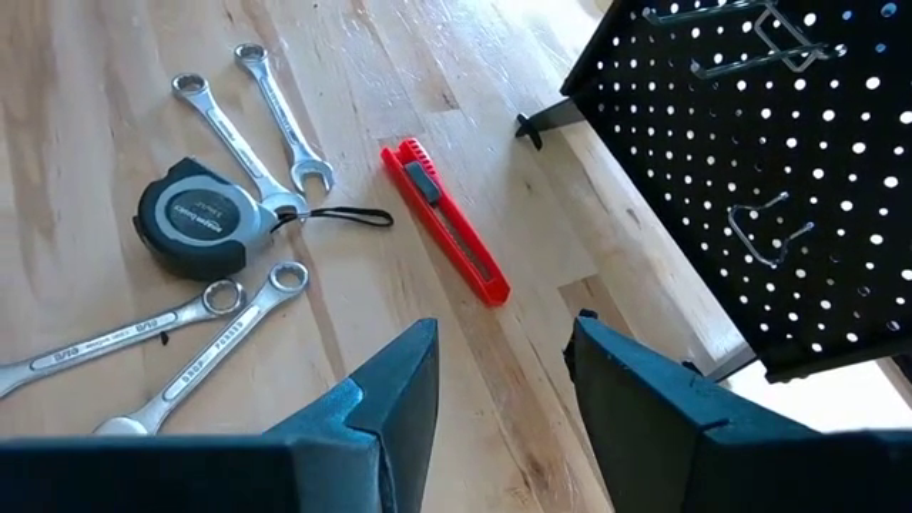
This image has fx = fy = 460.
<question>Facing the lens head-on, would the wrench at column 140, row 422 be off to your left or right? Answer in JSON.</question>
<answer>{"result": "right"}</answer>
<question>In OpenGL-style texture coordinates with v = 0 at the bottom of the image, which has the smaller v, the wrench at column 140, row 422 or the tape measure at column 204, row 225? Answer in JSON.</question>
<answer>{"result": "the wrench"}</answer>
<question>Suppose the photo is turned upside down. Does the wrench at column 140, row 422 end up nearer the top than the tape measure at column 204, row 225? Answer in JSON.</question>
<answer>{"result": "yes"}</answer>
